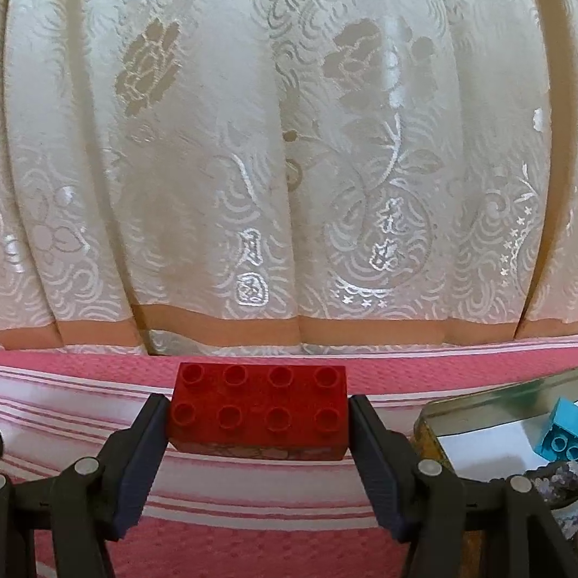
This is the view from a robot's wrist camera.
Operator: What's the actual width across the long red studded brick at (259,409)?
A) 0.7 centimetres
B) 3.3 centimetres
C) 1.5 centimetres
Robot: B
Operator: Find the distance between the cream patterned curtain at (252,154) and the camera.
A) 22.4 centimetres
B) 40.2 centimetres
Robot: A
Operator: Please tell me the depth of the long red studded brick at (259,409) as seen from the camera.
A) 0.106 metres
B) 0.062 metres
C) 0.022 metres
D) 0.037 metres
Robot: A
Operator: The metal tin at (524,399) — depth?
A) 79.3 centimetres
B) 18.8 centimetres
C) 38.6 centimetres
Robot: B
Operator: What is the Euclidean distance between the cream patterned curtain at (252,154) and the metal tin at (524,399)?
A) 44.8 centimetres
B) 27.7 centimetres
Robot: B
